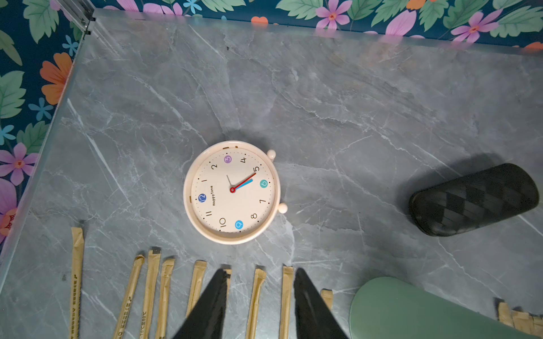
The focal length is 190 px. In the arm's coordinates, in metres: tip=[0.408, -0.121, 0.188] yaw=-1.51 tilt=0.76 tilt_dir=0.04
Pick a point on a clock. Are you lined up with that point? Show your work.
Clock: at (232, 191)
Where the gripper would land if it went straight down: (260, 247)
Offset right in the image ≈ -0.036 m
Offset up in the image ≈ 0.066 m
Image right, in the arm's axes = (cos(yaw), sin(yaw)) = (cos(-1.51), sin(-1.51)) = (0.061, -0.998)
Image up, in the arm's axes = (-sin(yaw), cos(yaw)) = (0.998, 0.061)
Move = offset right · image right + offset up · image up = -0.036 · (0.061, -0.998) + 0.066 · (0.998, 0.061) = (0.064, 0.040) m
New position = tip + move = (0.408, -0.121) + (0.064, 0.040) = (0.472, -0.081) m
Distance to move = √(0.064² + 0.040²) = 0.075 m
Lined up (within 0.02 m)? 0.075 ≥ 0.02, so no
